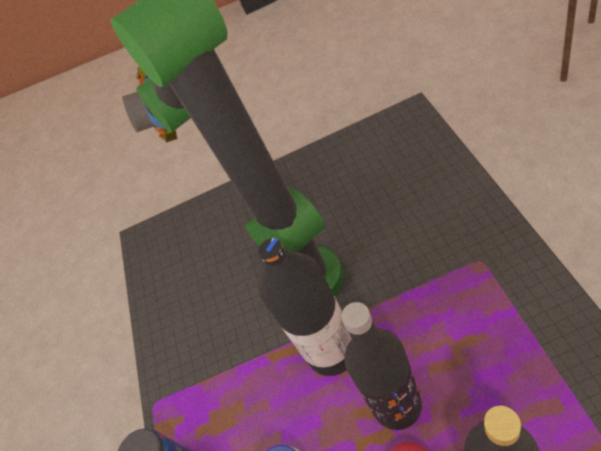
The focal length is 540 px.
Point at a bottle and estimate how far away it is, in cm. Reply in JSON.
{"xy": [303, 307], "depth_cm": 68.6}
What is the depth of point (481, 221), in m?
0.952
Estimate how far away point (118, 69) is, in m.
3.279
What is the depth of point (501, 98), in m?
2.251
